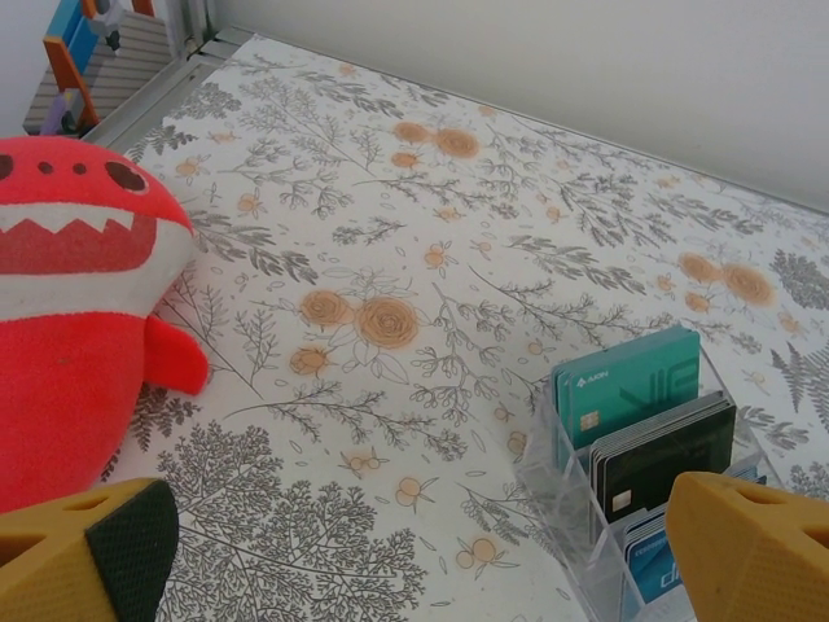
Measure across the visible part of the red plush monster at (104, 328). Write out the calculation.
True size ~ 15.8 cm
Endpoints: (104, 149), (104, 467)
Size in pixels = 467 - 149 = 318 px
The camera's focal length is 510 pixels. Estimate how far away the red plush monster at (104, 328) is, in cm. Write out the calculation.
Distance from the camera = focal length * true size / size in pixels = 510 * 15.8 / 318 = 25.3 cm
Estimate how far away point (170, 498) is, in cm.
9.4
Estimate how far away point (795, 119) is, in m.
0.478
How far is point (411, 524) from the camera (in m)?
0.258
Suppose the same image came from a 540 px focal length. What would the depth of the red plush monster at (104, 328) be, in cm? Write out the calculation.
Distance from the camera = focal length * true size / size in pixels = 540 * 15.8 / 318 = 26.8 cm
